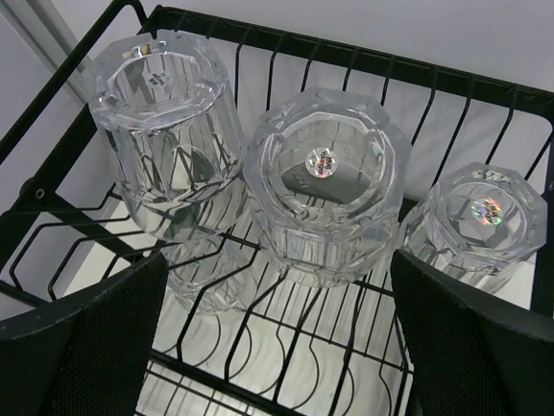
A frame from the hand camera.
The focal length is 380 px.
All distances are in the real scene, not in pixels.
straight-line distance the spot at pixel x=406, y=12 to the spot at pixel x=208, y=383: 22.0 cm
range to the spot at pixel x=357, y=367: 36.7 cm
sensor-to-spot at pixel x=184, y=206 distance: 21.2 cm
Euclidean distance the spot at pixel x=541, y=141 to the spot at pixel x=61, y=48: 42.6 cm
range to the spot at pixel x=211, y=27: 25.1 cm
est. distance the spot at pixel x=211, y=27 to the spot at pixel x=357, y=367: 32.5 cm
